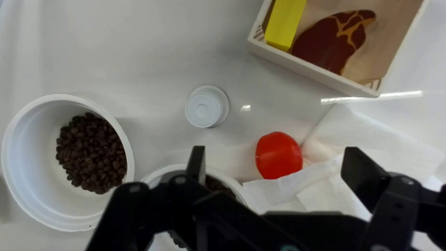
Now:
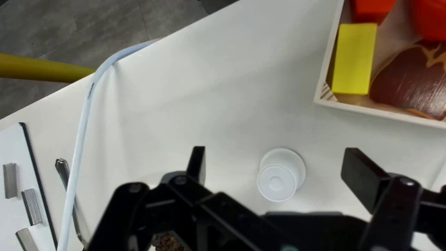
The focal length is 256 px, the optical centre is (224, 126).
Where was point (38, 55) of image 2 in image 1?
out of view
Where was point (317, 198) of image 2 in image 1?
[233, 134]
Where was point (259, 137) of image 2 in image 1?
[193, 73]
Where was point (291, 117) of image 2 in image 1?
[225, 59]
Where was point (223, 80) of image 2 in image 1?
[167, 9]
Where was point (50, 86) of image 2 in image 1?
out of view
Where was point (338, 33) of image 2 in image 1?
out of view
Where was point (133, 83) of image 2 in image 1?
out of view
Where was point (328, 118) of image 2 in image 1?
[256, 65]
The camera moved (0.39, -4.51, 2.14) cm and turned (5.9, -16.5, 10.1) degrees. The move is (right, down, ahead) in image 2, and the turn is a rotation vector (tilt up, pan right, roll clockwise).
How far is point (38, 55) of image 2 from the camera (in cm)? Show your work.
Match in image 1: out of view, so can't triangulate
Estimated depth ≈ 166.0 cm
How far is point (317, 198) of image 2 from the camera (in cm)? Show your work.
Match in image 1: (233, 134)
Lens distortion: small
Corrected for the turn = (233, 134) rotated by (-5.9, 16.5, -10.1) degrees = (314, 153)
Parallax in y = 153 - 198 = -45 px
Pixels from centre = 153 - 126 = 27 px
Depth = (focal length × move down - pixels from centre × move ahead) / parallax = (256 × (-4.51) - 27 × 2.14) / (-45) = (-1154.56 - 57.78) / (-45) = -1212.34 / (-45) = 26.9 cm
